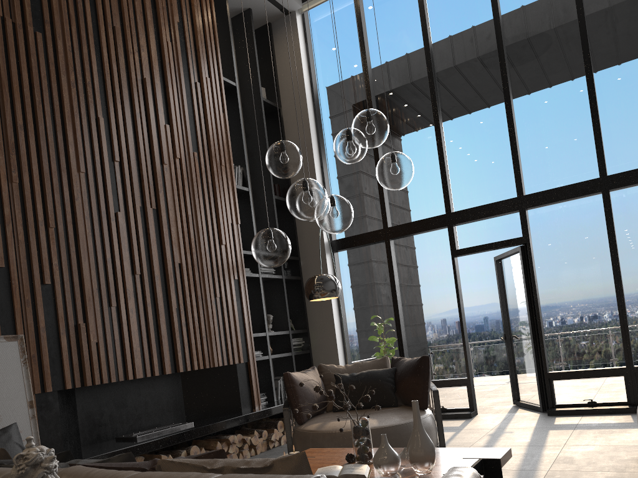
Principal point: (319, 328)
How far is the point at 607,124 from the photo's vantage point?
5884 millimetres

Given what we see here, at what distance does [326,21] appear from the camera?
25.0 feet

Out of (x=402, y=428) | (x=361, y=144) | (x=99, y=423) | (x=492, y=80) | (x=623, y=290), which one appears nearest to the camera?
(x=361, y=144)

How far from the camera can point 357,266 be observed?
7.53 metres

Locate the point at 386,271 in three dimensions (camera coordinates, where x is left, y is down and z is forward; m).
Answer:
(-0.91, -0.75, 7.31)

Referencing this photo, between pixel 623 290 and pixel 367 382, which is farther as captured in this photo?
pixel 623 290

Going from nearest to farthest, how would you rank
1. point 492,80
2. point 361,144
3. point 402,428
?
point 361,144 < point 402,428 < point 492,80

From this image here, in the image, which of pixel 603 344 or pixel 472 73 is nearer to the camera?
pixel 603 344

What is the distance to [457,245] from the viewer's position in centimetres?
677

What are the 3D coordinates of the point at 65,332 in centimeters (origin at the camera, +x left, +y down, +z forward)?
(203, 4, 436)

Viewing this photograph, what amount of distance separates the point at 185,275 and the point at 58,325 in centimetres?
150

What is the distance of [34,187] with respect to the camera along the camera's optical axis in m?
4.27

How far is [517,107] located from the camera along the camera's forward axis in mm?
6358

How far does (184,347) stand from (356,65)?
4655mm

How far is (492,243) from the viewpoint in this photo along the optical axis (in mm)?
6467

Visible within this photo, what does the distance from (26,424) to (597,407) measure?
5498mm

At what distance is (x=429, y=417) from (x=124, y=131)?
152 inches

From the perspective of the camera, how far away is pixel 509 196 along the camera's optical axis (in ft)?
21.1

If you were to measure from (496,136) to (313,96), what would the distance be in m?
2.68

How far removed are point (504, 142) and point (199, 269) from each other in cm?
387

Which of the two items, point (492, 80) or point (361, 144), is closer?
point (361, 144)

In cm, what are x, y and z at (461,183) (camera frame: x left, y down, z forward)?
(-177, -178, 673)

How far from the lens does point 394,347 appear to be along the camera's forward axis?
23.9 feet
